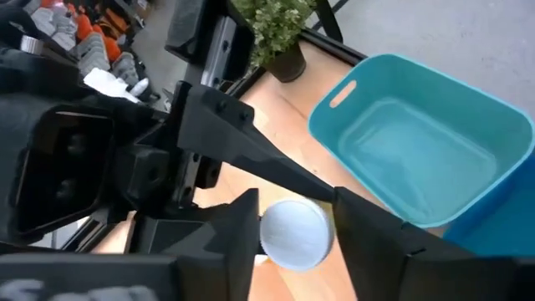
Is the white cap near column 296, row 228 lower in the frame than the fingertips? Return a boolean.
True.
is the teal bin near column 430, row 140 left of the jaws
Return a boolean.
False
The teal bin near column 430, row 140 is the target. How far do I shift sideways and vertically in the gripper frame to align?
Right: 19.4 centimetres, then down: 5.0 centimetres.
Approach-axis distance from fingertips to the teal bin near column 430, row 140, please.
22.7 centimetres.
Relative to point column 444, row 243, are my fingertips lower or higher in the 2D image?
Higher.
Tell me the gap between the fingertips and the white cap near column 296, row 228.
1.7 centimetres.
